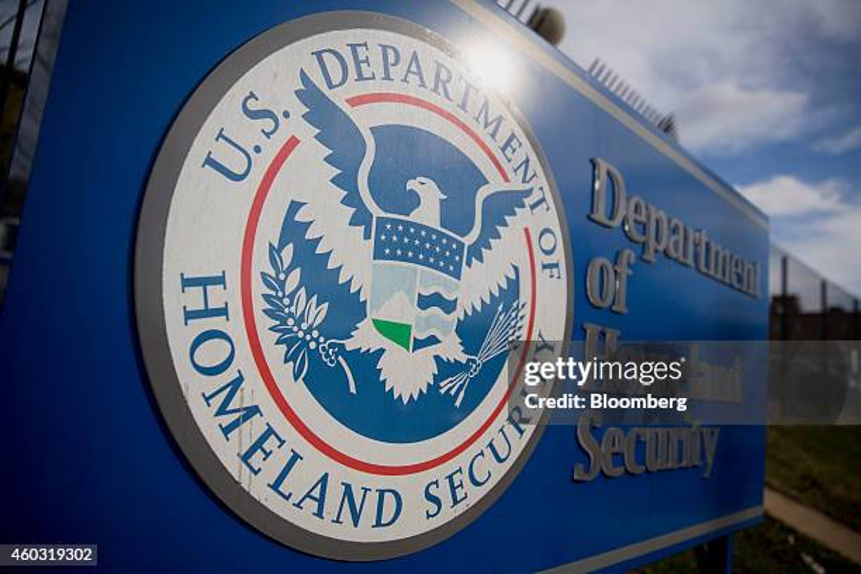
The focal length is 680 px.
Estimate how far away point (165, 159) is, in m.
0.936
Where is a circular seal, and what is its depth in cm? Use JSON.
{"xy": [351, 286], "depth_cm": 111.9}
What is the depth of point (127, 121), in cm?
92.1
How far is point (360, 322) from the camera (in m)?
1.128
